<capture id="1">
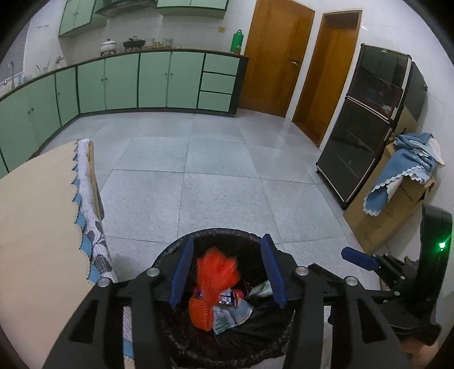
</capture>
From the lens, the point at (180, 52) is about one hundred thirty-one centimetres away.
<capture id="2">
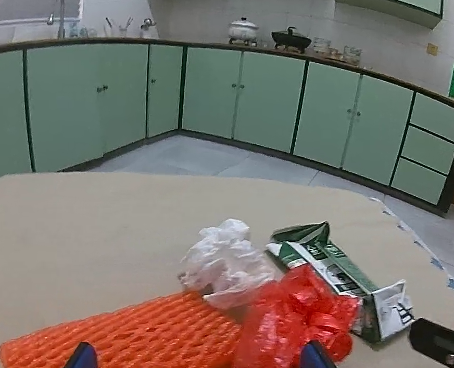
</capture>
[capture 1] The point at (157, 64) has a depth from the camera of one hundred thirty-six centimetres.
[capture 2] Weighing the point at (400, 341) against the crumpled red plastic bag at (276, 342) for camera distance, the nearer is the crumpled red plastic bag at (276, 342).
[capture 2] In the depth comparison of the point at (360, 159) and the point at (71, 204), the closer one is the point at (71, 204).
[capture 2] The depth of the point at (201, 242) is twenty-one centimetres.
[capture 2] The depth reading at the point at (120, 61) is one hundred seventy-seven centimetres.
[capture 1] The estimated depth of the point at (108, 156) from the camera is one hundred three centimetres.
